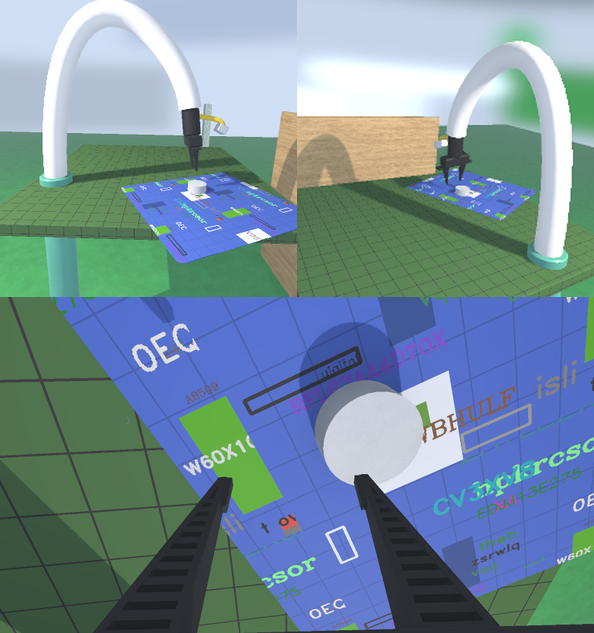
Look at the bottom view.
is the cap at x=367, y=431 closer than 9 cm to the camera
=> no
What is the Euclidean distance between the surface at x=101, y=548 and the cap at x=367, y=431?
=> 16 cm
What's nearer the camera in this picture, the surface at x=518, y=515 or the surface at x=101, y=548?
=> the surface at x=101, y=548
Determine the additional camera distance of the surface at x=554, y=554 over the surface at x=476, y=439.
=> 6 cm
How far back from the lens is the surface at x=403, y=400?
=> 14 cm
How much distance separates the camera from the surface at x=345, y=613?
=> 24 cm
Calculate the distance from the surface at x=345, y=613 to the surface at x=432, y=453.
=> 14 cm
